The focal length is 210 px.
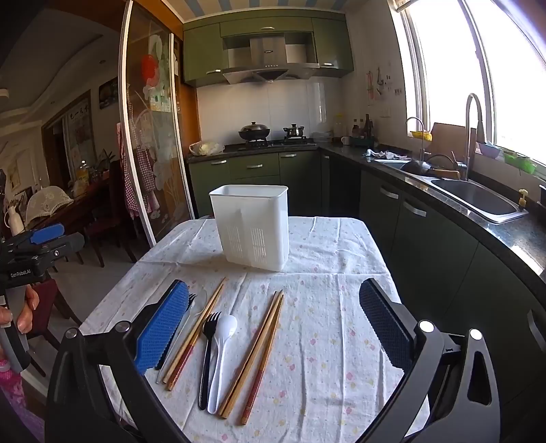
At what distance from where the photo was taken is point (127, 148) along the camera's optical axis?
0.936 metres

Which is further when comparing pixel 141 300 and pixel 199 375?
pixel 141 300

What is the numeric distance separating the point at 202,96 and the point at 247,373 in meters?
2.599

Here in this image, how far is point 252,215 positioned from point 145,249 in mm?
2026

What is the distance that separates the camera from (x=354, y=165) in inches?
42.91

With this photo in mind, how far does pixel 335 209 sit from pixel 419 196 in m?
1.064

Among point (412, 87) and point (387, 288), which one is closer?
point (387, 288)

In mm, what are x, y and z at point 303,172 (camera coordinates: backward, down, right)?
(-1942, -495, 308)

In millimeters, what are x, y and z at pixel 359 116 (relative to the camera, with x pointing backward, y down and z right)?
(-1867, -1148, 929)

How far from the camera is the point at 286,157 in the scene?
6.134 ft

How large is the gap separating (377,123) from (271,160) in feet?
3.551

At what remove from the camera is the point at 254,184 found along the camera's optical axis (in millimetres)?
1979

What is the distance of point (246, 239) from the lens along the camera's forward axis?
0.396m

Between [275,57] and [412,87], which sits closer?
[412,87]

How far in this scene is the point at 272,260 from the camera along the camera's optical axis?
0.398m

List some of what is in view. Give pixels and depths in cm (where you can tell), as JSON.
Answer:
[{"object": "floral-clothed tabletop", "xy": [328, 327], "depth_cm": 27.5}, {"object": "white spoon", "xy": [222, 354], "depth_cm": 24.1}, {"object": "clear plastic utensil", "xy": [181, 336]}, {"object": "white slotted utensil caddy", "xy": [253, 227], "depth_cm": 37.6}]

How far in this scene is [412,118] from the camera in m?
1.080

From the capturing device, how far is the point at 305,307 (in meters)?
0.318
